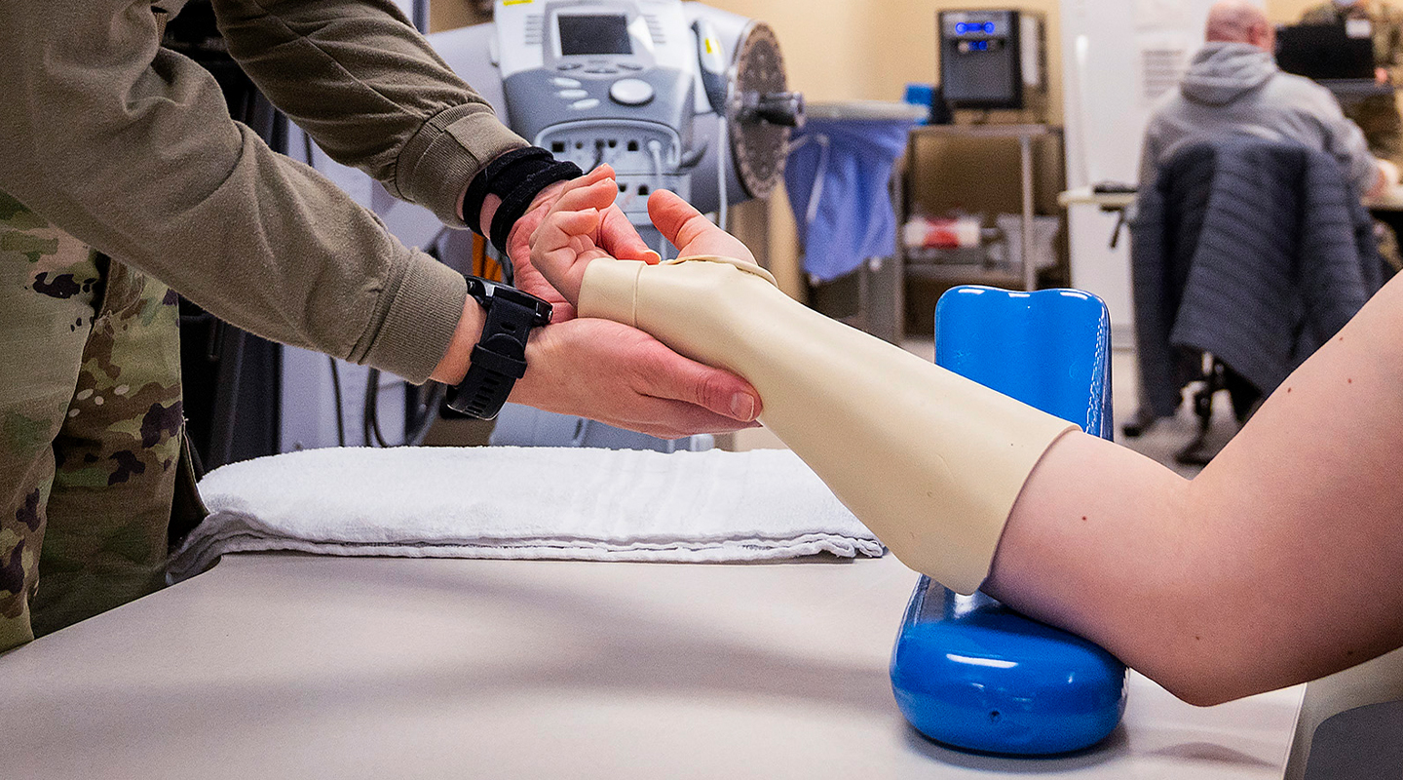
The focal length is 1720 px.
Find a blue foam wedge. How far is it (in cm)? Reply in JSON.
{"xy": [984, 636], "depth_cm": 87.2}
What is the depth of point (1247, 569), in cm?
85.8
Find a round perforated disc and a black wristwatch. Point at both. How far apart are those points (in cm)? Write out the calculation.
Round perforated disc: pixel (752, 134), depth ≈ 188.1 cm
Black wristwatch: pixel (497, 347), depth ≈ 102.6 cm
Difference in the image plane ≈ 31.0 cm
Depth difference = 188.1 - 102.6 = 85.5 cm
Total distance = √(difference in the image plane² + depth difference²) = √(31.0² + 85.5²) = 90.9 cm
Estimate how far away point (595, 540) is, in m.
1.18
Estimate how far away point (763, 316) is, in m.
0.99
